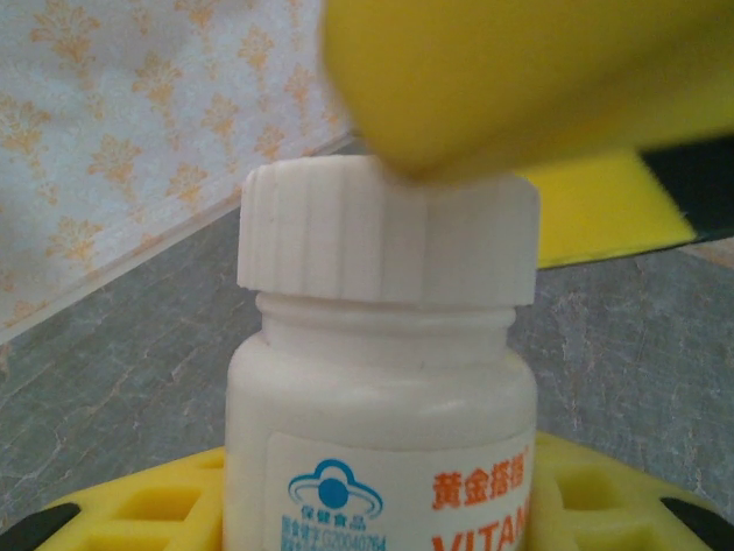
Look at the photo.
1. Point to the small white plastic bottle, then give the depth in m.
(383, 394), 0.052 metres
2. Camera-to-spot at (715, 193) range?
About 0.105 metres from the camera.
